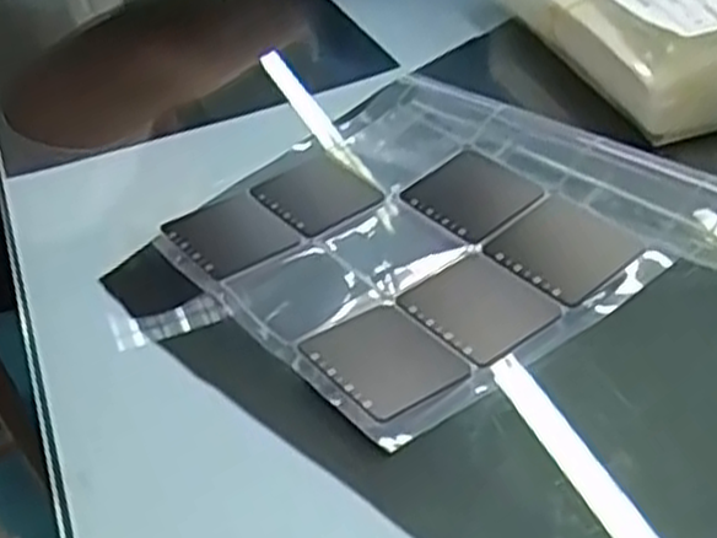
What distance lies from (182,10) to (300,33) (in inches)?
4.36

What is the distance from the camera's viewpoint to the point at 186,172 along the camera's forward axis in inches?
21.61

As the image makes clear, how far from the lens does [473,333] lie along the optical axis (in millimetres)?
394

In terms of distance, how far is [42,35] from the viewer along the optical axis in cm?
76.1

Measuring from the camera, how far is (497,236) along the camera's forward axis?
0.442m

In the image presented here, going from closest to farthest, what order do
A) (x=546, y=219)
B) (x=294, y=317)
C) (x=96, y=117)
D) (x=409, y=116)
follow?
(x=294, y=317)
(x=546, y=219)
(x=409, y=116)
(x=96, y=117)

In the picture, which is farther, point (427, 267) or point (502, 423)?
point (427, 267)

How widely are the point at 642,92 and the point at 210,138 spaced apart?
24.0 centimetres

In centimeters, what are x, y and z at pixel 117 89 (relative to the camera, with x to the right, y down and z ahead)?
(-19.7, -14.7, 76.3)

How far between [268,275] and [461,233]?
94 mm

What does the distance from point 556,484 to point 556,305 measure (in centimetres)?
9.7

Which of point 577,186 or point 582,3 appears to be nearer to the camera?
point 577,186

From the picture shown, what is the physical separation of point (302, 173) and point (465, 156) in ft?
0.281

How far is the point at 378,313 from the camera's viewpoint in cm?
40.5

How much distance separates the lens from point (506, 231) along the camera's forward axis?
445 millimetres

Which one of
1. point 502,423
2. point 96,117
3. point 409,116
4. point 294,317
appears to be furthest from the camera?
point 96,117

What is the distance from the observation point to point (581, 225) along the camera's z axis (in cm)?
43.9

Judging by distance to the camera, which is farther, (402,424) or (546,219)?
(546,219)

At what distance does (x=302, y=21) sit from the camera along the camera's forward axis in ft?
2.708

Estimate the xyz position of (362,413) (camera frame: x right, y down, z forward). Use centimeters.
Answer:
(0.2, 5.5, 35.7)

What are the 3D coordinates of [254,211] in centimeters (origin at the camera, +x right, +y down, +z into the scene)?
(-5.2, -2.9, 47.0)

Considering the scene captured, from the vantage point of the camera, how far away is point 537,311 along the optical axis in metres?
0.403

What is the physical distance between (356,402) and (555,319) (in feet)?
0.320
